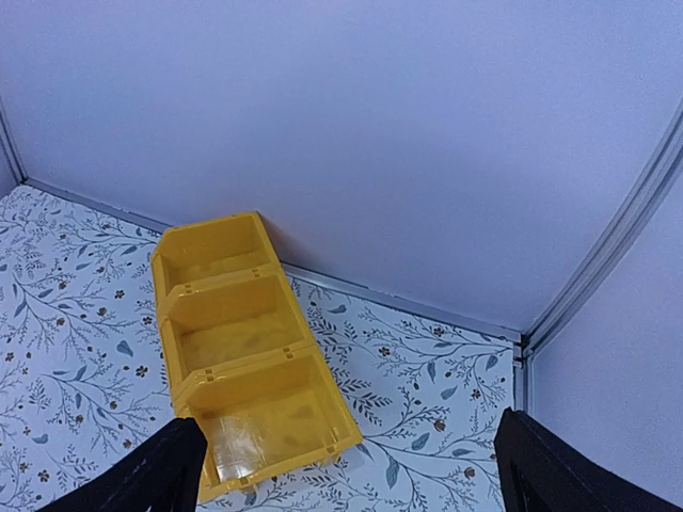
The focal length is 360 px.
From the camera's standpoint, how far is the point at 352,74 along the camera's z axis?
36.0 cm

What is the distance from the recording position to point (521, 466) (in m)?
0.080

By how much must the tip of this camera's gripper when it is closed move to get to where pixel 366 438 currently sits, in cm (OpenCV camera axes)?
(2.6, 16.8, 30.1)

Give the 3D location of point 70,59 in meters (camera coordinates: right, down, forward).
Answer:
(-0.445, -0.318, 0.419)

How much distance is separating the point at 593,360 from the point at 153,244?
2.252ft

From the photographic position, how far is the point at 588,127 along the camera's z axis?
1.038 feet

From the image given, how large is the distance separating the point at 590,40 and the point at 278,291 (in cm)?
46.6

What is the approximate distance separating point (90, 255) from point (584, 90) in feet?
2.441

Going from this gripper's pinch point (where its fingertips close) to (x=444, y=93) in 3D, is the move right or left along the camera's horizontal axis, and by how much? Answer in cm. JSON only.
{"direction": "right", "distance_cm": 10.5}

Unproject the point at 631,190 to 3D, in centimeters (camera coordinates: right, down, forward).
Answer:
(34.8, -7.6, 34.0)

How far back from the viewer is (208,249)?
1.742 ft

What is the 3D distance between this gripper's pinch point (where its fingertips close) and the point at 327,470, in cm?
33.2

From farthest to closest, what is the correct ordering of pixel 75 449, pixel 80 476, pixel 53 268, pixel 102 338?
1. pixel 53 268
2. pixel 102 338
3. pixel 75 449
4. pixel 80 476

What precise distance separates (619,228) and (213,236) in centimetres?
56.1

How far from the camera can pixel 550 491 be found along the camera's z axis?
65 millimetres

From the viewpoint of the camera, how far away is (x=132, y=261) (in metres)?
0.530

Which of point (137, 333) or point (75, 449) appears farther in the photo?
point (137, 333)

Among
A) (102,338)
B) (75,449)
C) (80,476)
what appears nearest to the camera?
(80,476)

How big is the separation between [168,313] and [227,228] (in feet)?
0.529

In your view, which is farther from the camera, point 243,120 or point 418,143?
point 243,120

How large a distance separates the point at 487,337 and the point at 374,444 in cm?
24.6

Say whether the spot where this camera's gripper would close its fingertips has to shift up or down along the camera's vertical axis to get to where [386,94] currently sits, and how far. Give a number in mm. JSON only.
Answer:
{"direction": "up", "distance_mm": 224}

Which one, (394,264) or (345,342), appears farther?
(394,264)

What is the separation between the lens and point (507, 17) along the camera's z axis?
273mm

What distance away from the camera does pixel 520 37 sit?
28.3cm

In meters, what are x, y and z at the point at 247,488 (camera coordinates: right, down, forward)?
(-0.106, 0.257, 0.333)

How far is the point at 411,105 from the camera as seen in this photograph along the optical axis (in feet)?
1.205
